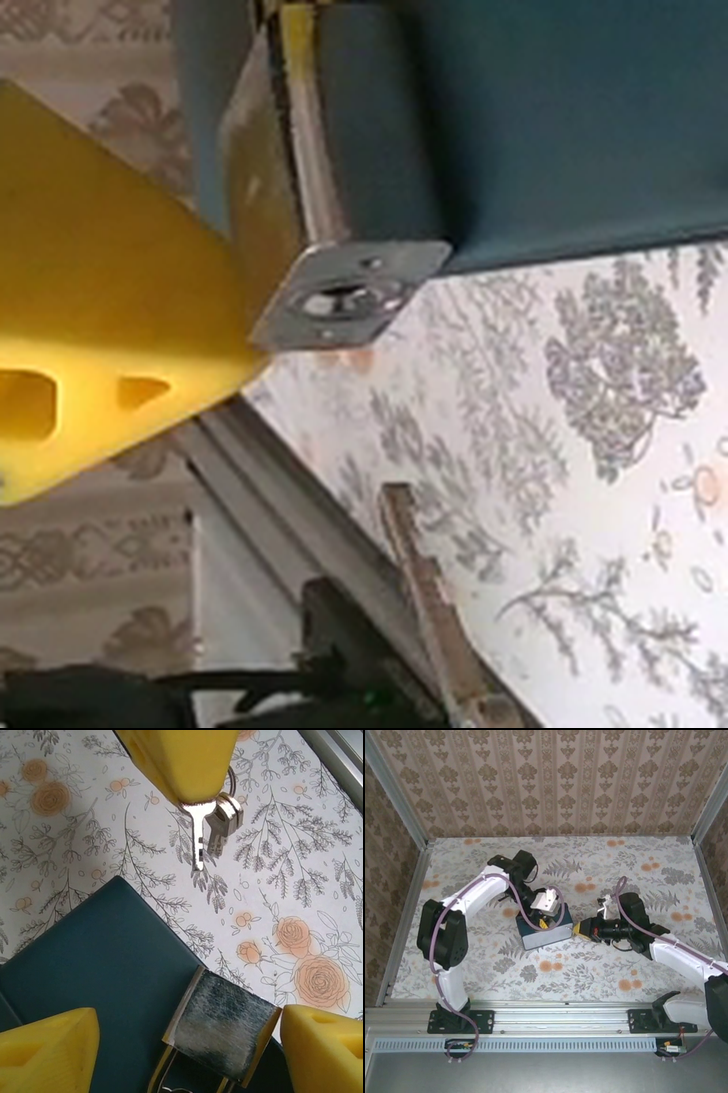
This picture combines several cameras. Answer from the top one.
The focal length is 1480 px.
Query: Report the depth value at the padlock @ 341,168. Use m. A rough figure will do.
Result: About 0.14 m.
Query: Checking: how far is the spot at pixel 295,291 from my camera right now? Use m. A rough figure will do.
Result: About 0.15 m.
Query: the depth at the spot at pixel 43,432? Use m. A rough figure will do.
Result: About 0.17 m.
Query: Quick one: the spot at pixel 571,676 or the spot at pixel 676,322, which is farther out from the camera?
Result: The spot at pixel 571,676.
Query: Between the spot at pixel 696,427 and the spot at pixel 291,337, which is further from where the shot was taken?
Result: The spot at pixel 696,427.
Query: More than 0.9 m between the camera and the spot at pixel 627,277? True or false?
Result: False.
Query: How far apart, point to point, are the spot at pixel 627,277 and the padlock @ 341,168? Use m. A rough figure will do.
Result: About 0.23 m.
